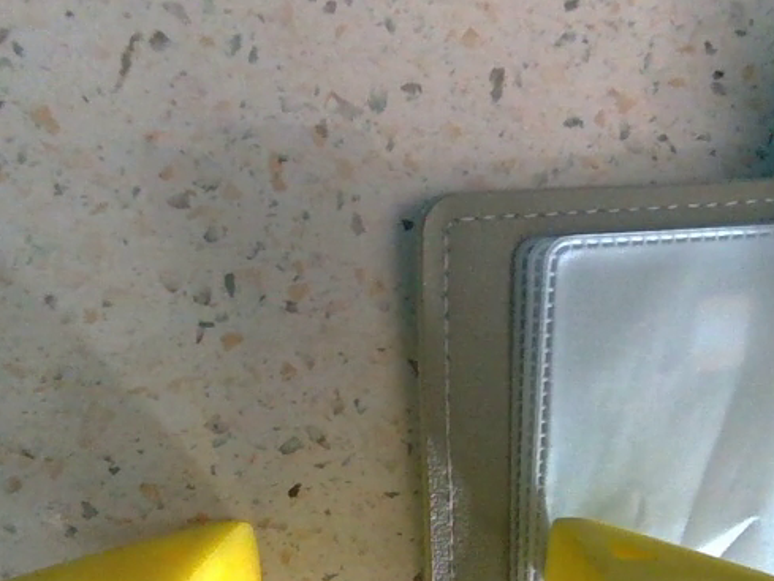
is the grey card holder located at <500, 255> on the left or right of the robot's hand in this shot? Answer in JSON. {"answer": "right"}
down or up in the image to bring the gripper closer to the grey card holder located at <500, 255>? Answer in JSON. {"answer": "up"}
